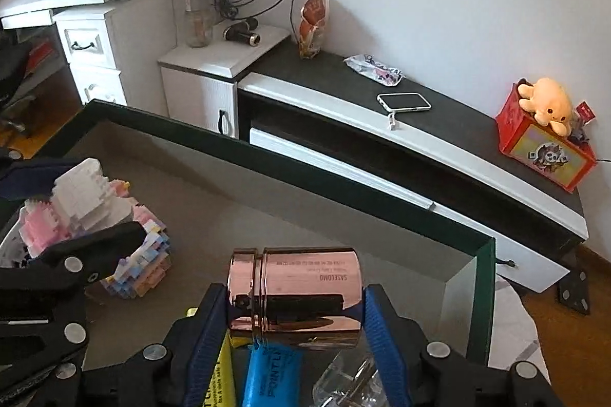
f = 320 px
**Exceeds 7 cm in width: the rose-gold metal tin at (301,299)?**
nope

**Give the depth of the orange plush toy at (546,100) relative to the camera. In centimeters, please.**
Its depth is about 62.2 cm.

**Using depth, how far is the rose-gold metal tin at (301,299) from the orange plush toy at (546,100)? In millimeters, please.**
Best guess: 926 mm.

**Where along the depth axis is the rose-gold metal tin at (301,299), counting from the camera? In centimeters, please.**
It's 11.0 cm away.

